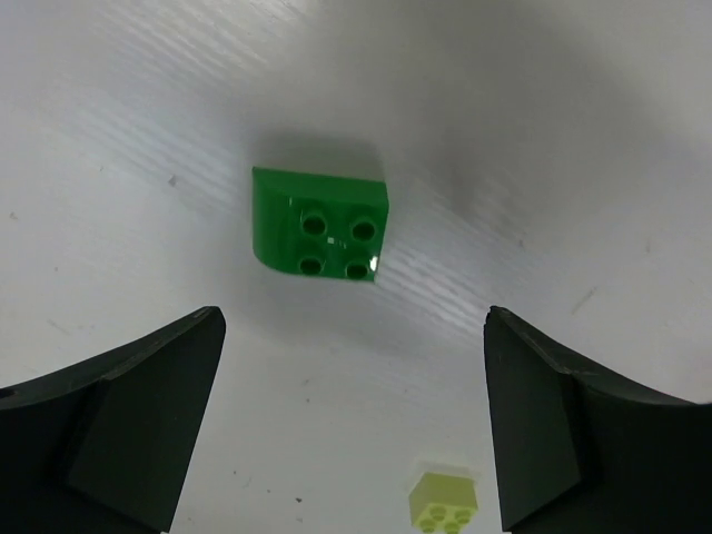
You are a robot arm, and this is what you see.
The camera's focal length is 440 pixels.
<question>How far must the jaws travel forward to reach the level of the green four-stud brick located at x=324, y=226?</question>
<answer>2.0 cm.</answer>
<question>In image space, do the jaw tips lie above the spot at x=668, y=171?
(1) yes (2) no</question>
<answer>(2) no</answer>
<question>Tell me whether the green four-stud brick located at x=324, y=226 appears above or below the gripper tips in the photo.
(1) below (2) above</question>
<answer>(2) above</answer>
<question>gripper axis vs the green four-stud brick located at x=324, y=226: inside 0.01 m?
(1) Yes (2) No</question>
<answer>(2) No</answer>
